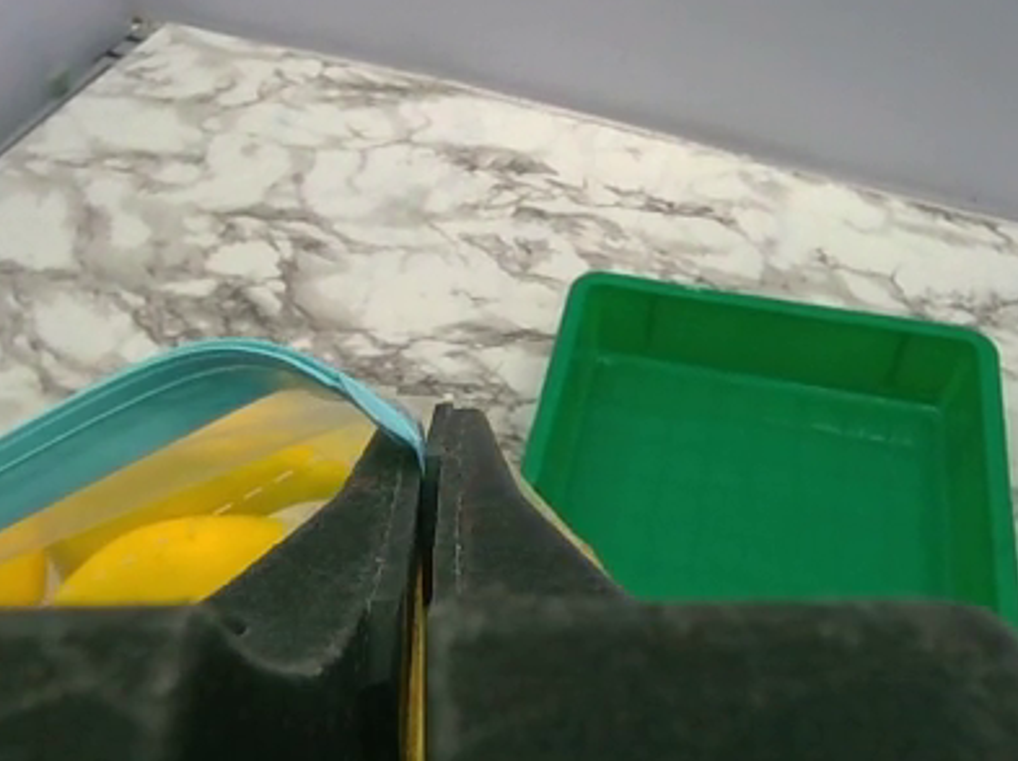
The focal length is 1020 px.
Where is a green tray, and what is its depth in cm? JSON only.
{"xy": [734, 443], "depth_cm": 60.9}
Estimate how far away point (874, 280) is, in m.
0.702
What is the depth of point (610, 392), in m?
0.639
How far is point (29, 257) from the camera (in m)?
0.754
